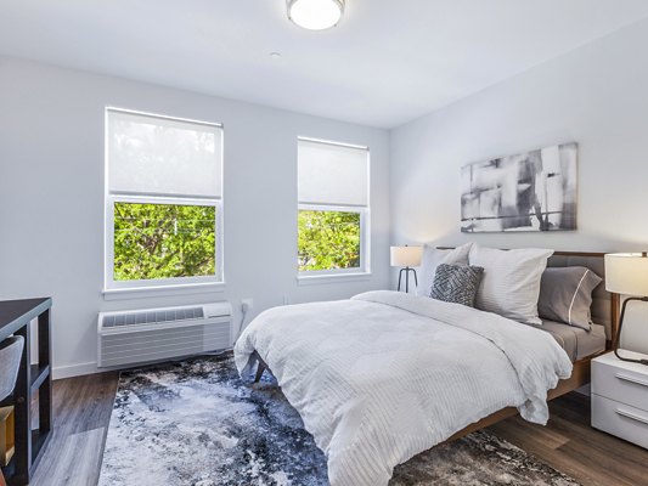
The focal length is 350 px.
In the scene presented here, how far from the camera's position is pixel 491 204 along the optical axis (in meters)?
3.26

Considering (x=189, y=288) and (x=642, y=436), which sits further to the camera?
(x=189, y=288)

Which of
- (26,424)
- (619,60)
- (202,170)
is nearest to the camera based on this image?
(26,424)

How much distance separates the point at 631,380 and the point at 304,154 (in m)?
3.44

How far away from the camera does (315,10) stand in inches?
80.8

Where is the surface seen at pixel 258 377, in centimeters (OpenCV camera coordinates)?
(-52, 106, 273)

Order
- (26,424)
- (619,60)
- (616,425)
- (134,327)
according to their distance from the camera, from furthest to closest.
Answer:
(134,327)
(619,60)
(616,425)
(26,424)

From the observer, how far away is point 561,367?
1966 mm

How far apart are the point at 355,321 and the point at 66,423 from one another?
196 cm

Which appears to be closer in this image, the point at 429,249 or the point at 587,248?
the point at 587,248

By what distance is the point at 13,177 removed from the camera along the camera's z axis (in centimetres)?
280

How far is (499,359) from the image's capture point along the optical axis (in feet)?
5.93

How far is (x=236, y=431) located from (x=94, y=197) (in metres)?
2.36

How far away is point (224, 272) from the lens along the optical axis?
3.57 m

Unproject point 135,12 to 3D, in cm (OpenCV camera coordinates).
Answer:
(-121, -148, 223)

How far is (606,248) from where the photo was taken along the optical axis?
249cm

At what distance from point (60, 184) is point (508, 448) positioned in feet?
12.5

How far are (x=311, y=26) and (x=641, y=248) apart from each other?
2621 mm

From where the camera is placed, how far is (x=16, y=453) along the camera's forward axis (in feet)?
5.42

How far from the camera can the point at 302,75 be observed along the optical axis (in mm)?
3079

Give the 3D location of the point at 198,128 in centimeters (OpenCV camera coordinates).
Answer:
(-126, -116, 349)

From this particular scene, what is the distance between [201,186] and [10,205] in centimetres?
149

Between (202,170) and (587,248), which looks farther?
(202,170)
